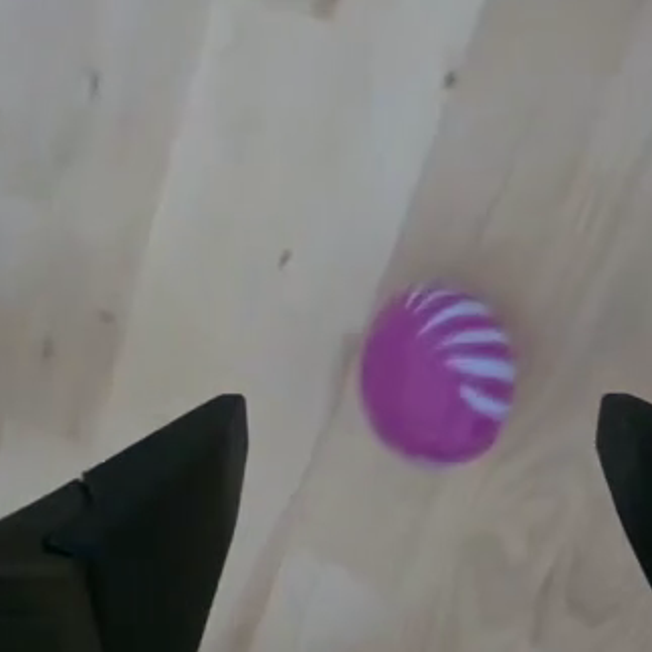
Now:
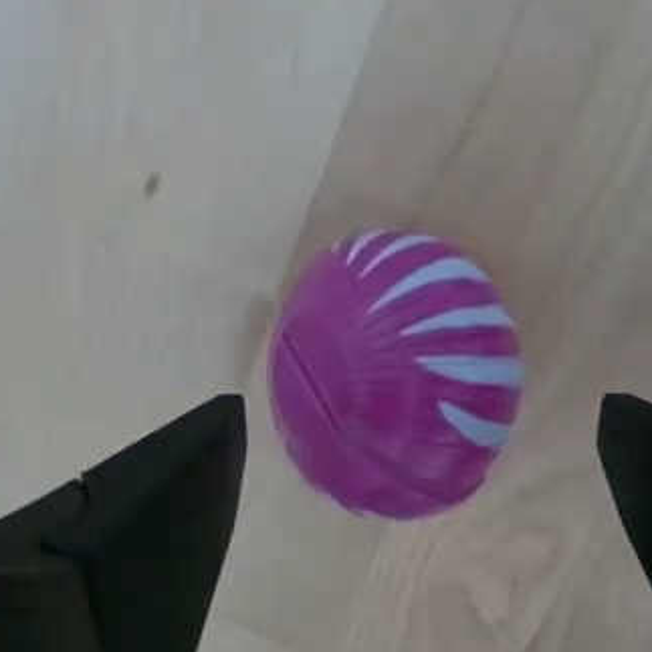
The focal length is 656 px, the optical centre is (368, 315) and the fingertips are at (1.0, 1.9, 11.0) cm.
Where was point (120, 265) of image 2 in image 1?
[262, 310]
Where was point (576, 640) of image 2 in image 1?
[576, 582]
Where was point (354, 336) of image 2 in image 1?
[409, 345]
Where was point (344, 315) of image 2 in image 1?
[404, 337]
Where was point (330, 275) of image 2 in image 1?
[396, 312]
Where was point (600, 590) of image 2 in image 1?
[591, 543]
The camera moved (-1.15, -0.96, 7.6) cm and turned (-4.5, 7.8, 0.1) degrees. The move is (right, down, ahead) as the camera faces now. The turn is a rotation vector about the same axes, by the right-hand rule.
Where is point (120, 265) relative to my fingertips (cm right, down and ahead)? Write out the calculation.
In image 1: (262, 310)
Lens distortion: small
With the camera's turn undone = (262, 310) rotated by (4.5, -7.8, -0.1) degrees = (167, 258)
Parallax in x = 167 - 120 = 47 px
Pixels from centre = 167 - 368 = -201 px
Depth = (focal length * move right - pixels from centre * move ahead) / parallax = (656 * (-1.15) - (-201) * 7.6) / 47 = (-754.4 - (-1527.6)) / 47 = 773.2 / 47 = 16.5 cm
Right of the camera = (x - centre x) * depth / focal length = (120 - 368) * 16.5 / 656 = -6.2 cm
Down from the camera = (y - centre y) * depth / focal length = (265 - 315) * 16.5 / 656 = -1.3 cm
From the fingertips = (right, down, depth) - fingertips = (-6.2, -1.3, 16.5) - (1.0, 1.9, 11.0) = (-7.2, -3.2, 5.5) cm
Would closing now pinch that exact spot? no
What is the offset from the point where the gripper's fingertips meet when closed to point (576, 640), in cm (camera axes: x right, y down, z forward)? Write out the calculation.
In image 1: (576, 582)
Lens distortion: small
With the camera's turn undone = (576, 582) rotated by (4.5, -7.8, -0.1) degrees = (477, 516)
Parallax in y = 516 - 640 = -124 px
Pixels from centre = 516 - 315 = 201 px
Depth = (focal length * move down - pixels from centre * move ahead) / parallax = (656 * (-0.96) - 201 * 7.6) / (-124) = (-629.76 - 1527.6) / (-124) = -2157.36 / (-124) = 17.4 cm
Right of the camera = (x - centre x) * depth / focal length = (576 - 368) * 17.4 / 656 = 5.5 cm
Down from the camera = (y - centre y) * depth / focal length = (640 - 315) * 17.4 / 656 = 8.6 cm
From the fingertips = (right, down, depth) - fingertips = (5.5, 8.6, 17.4) - (1.0, 1.9, 11.0) = (4.5, 6.7, 6.4) cm
Would closing now pinch that exact spot? no
